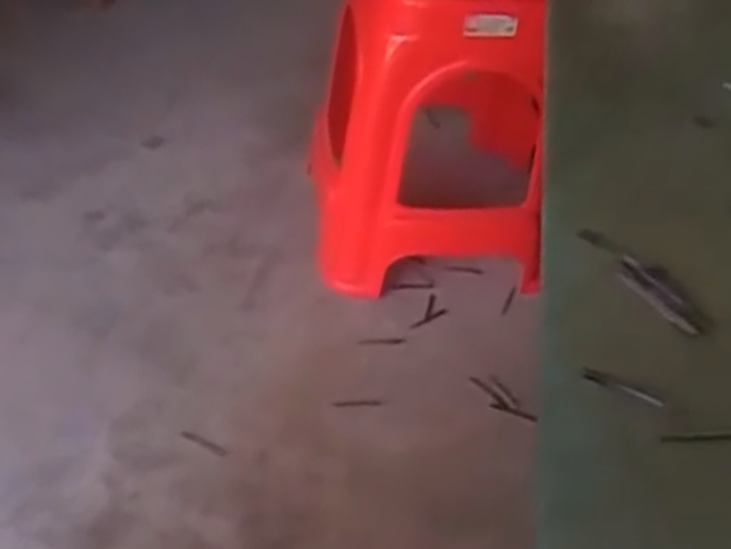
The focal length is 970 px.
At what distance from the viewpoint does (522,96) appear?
5.183 feet

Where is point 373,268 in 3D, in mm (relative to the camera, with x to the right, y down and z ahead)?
(13, -9, 1498)

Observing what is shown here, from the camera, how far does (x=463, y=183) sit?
1.779m

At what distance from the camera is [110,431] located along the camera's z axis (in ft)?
4.275

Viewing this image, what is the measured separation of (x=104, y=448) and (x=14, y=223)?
520mm

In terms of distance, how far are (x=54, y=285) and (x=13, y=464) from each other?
14.18 inches

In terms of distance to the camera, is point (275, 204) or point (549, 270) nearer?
point (549, 270)

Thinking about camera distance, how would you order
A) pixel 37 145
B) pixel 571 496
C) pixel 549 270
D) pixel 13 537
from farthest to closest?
pixel 37 145 > pixel 13 537 > pixel 549 270 > pixel 571 496

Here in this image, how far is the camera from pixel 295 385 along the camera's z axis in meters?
1.359

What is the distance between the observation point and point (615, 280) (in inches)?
26.45

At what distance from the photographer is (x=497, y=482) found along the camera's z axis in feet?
3.997

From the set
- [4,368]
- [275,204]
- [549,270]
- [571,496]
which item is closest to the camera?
[571,496]

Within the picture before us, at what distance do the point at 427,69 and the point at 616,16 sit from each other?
32.8 centimetres

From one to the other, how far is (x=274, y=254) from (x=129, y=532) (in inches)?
21.35

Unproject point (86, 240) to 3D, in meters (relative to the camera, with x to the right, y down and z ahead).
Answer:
(-0.456, -0.055, 1.591)

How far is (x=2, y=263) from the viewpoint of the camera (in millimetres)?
1585

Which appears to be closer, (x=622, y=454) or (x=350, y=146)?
(x=622, y=454)

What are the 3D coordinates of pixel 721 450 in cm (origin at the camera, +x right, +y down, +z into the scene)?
(20.9, 10.3, 56.5)

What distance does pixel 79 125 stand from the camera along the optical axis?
188.9 centimetres

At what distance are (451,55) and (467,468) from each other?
528mm

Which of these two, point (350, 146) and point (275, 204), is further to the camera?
point (275, 204)

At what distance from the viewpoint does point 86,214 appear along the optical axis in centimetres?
162.4

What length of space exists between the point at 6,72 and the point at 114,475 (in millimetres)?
1039
